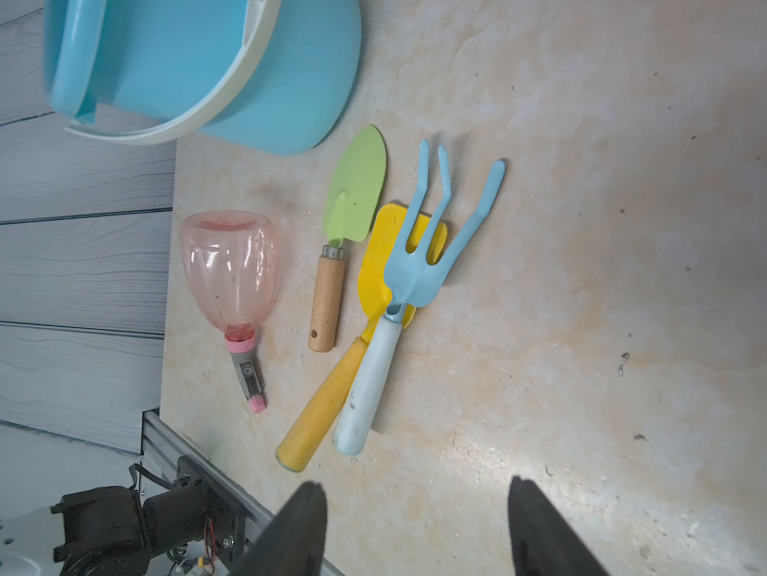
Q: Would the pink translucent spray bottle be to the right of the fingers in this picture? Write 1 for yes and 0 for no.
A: 0
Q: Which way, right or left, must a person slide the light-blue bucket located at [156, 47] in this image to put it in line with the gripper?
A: Right
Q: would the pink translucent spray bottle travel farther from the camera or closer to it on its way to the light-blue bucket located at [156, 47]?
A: Closer
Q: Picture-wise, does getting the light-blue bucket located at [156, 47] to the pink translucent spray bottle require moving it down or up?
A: Down
